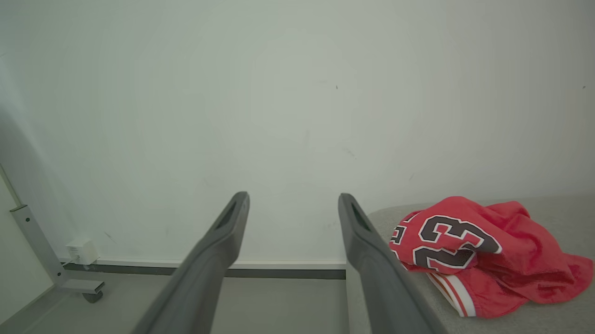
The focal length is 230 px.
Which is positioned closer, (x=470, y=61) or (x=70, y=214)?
(x=470, y=61)

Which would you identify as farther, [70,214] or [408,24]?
[70,214]

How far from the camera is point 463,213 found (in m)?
0.257

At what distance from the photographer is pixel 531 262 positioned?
0.220m

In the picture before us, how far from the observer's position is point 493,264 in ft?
0.772

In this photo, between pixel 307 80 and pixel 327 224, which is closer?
pixel 307 80

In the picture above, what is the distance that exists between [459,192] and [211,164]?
700 mm

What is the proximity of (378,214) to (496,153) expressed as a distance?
35.7cm

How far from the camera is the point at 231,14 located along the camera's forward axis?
518 mm

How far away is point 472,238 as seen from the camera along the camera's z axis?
226mm

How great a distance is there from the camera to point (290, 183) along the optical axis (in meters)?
0.656

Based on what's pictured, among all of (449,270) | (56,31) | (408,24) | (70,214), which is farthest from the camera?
(70,214)

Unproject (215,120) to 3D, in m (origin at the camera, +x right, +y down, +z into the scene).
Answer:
(-0.216, -0.178, 0.620)

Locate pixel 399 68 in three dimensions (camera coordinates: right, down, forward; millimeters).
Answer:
(241, -266, 506)

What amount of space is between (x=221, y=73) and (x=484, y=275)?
0.642m

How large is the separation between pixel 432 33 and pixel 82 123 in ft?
3.267

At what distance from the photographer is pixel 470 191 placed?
586 mm

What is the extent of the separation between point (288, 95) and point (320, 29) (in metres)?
0.160

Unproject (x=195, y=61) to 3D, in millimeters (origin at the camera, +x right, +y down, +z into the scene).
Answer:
(-250, -316, 569)

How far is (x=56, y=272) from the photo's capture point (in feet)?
2.488

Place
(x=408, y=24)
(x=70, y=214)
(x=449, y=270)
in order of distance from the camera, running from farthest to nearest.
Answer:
(x=70, y=214), (x=408, y=24), (x=449, y=270)

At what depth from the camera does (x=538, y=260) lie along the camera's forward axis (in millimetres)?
217

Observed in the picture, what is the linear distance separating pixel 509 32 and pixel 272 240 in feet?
2.602
